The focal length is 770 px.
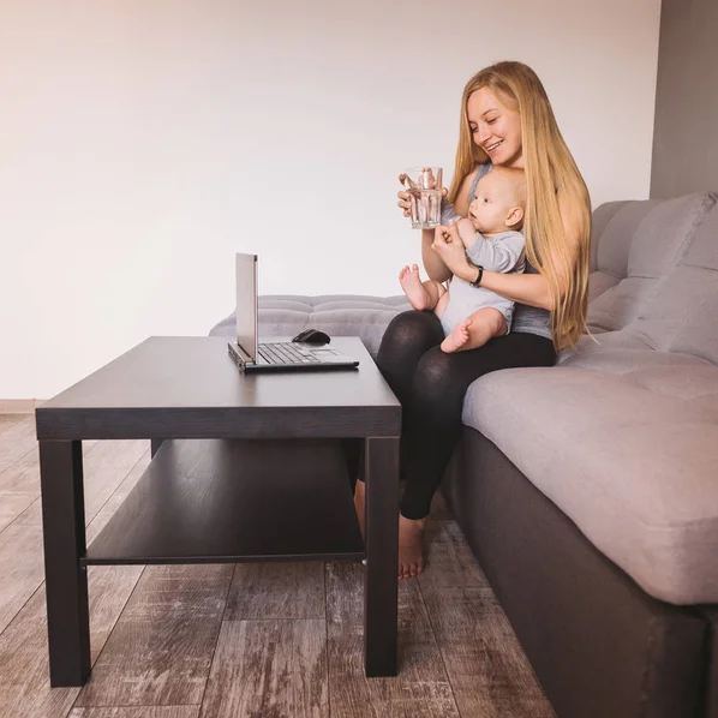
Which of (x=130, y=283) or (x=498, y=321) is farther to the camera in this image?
(x=130, y=283)

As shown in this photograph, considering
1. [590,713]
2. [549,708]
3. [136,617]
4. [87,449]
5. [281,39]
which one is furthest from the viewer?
[281,39]

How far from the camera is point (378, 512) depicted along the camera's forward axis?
120cm

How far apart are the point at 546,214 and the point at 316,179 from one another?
182cm

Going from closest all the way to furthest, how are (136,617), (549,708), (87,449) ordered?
(549,708) < (136,617) < (87,449)

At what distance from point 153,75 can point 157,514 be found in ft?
7.74

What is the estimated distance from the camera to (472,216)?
69.2 inches

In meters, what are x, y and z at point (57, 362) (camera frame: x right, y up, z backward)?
(-1.31, -0.01, -3.36)

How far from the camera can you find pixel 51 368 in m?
3.36

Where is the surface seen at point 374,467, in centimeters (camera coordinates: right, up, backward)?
(2, -17, -119)

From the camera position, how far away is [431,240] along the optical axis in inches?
74.2

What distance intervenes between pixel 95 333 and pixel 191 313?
43 centimetres

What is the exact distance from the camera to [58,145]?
3.21 meters

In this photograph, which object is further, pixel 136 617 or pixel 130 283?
pixel 130 283

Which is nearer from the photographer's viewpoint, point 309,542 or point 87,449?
point 309,542

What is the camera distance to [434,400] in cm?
157

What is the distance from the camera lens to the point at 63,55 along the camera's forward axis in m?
3.16

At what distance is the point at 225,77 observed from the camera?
126 inches

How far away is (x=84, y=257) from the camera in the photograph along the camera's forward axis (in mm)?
3287

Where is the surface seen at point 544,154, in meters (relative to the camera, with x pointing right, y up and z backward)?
(0.39, 0.44, -1.64)

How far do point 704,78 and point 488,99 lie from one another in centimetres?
155

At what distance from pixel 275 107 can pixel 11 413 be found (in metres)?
1.73

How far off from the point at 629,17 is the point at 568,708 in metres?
3.00
